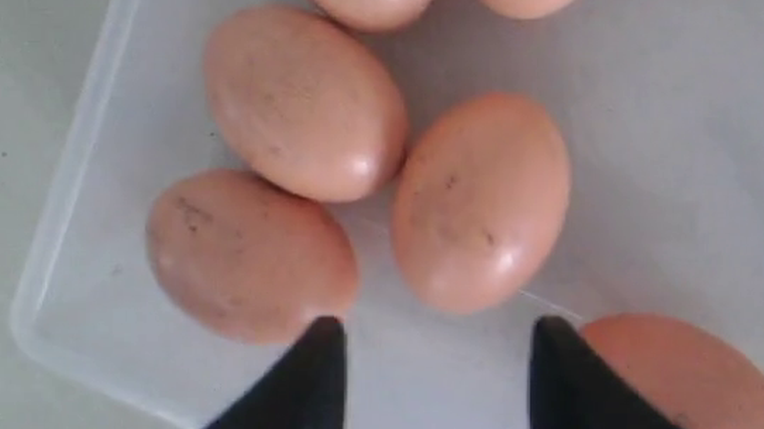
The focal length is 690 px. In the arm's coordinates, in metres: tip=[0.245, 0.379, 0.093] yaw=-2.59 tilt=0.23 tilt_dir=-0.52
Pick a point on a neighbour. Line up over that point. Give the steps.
Neighbour: pixel (307, 106)
Where the gripper would land: (460, 289)
Gap right in the image ≈ -0.037 m
Gap up in the image ≈ 0.041 m
Image right, in the arm's axes = (cos(yaw), sin(yaw)) = (cos(-2.59), sin(-2.59)) = (-0.852, -0.524)
Image up, in the arm's axes = (-sin(yaw), cos(yaw)) = (0.524, -0.852)
Move = gap right × image right + gap up × image up = -0.037 × (-0.852, -0.524) + 0.041 × (0.524, -0.852) = (0.053, -0.016) m
Goal = tip + move = (0.245, 0.379) + (0.053, -0.016) = (0.298, 0.363) m
Distance to move = √(0.053² + (-0.016)²) = 0.055 m
Already lined up (within 0.02 m)? 0.055 ≥ 0.02, so no
